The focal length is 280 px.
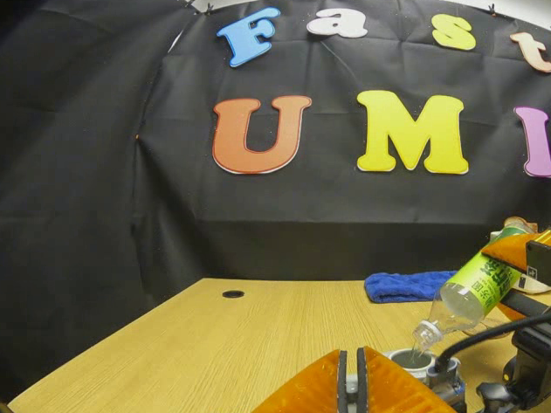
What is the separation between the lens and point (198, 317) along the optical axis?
0.464 meters

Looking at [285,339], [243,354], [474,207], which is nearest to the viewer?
[243,354]

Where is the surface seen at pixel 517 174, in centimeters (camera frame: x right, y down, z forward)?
(70.6, -13.9, 60.1)

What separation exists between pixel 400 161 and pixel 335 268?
380 mm

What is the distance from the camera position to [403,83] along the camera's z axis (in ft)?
2.409

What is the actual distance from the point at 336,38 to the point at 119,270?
1.081 m

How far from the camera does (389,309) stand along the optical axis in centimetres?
46.7

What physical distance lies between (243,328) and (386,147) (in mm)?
623

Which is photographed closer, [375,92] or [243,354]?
[243,354]

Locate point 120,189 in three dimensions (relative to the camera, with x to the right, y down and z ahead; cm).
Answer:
(-47.5, -7.2, 75.1)

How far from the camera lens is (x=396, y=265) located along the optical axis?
67.4 centimetres

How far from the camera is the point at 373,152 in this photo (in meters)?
0.721

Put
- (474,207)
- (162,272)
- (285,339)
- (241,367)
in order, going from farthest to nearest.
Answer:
(162,272) > (474,207) > (285,339) > (241,367)

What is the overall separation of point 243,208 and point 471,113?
767 millimetres

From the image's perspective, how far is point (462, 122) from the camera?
674 mm

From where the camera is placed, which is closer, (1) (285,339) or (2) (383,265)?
(1) (285,339)

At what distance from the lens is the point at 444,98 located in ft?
2.288

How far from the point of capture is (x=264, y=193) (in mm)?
764

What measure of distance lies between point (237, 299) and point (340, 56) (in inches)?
34.49

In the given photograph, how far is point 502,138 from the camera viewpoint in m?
0.631

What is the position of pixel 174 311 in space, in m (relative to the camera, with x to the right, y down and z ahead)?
(-0.211, 0.221, 0.492)

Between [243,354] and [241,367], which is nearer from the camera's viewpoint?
[241,367]

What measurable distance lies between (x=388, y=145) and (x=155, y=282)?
83.1cm
